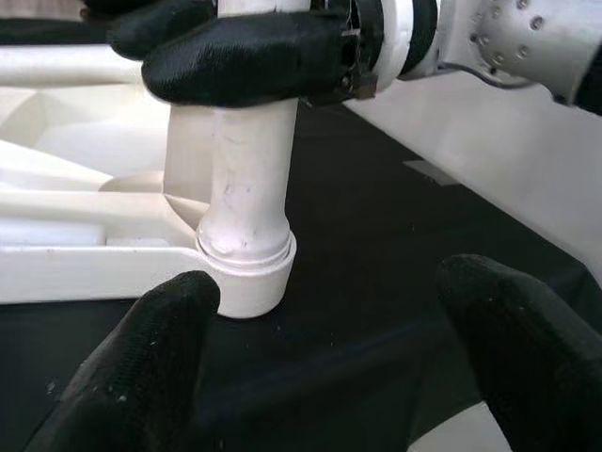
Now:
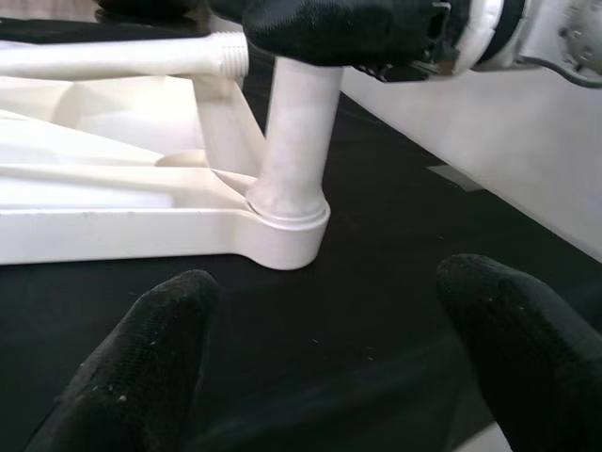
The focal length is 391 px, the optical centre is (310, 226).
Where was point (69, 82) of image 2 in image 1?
[32, 90]
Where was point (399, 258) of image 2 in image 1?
[367, 286]
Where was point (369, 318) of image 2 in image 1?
[326, 358]
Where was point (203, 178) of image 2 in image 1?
[153, 206]
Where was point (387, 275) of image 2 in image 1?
[351, 306]
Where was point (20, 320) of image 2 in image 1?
out of view
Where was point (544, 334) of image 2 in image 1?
on the gripper
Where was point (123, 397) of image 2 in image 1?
on the gripper
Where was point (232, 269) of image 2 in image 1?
hidden
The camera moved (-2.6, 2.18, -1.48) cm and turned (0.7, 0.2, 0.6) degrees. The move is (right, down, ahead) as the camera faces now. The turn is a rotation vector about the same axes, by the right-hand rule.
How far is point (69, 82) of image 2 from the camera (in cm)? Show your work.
Match in image 1: (32, 90)
Lens distortion: small
Corrected for the turn = (32, 90) rotated by (-0.7, -0.2, -0.6) degrees = (30, 98)
Parallax in x = 30 - 69 = -39 px
Pixels from centre = 30 - 310 = -280 px
Depth = (focal length * move right - pixels from centre * move ahead) / parallax = (391 * (-2.6) - (-280) * (-1.48)) / (-39) = (-1016.6 - 414.4) / (-39) = -1431 / (-39) = 36.7 cm
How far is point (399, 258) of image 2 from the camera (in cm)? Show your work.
Match in image 1: (367, 286)
Lens distortion: small
Corrected for the turn = (367, 286) rotated by (-0.7, -0.2, -0.6) degrees = (366, 290)
Parallax in x = 366 - 399 = -33 px
Pixels from centre = 366 - 310 = 56 px
Depth = (focal length * move right - pixels from centre * move ahead) / parallax = (391 * (-2.6) - 56 * (-1.48)) / (-33) = (-1016.6 - (-82.88)) / (-33) = -933.72 / (-33) = 28.3 cm
